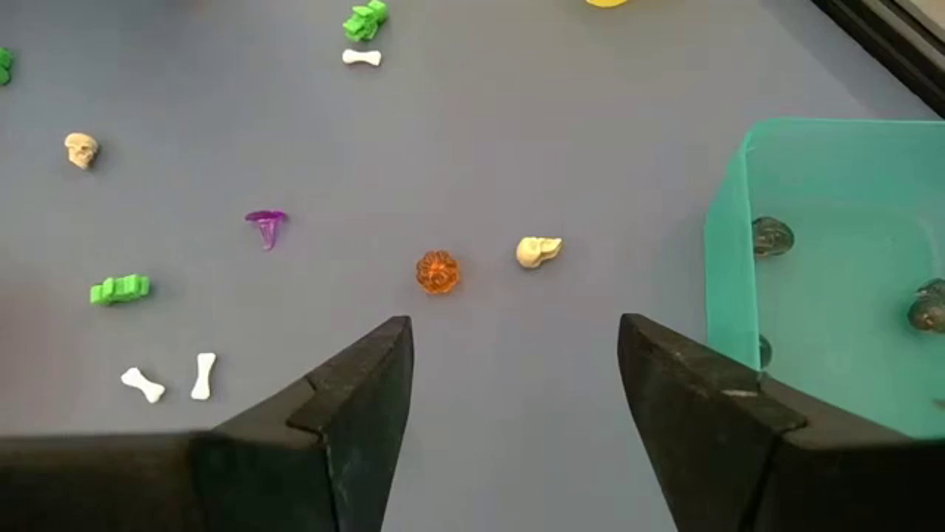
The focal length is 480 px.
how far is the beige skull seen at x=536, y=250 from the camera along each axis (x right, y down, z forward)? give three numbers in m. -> [0.035, -0.007, 0.253]
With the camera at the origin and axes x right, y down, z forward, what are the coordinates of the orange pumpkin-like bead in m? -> [-0.017, 0.002, 0.259]
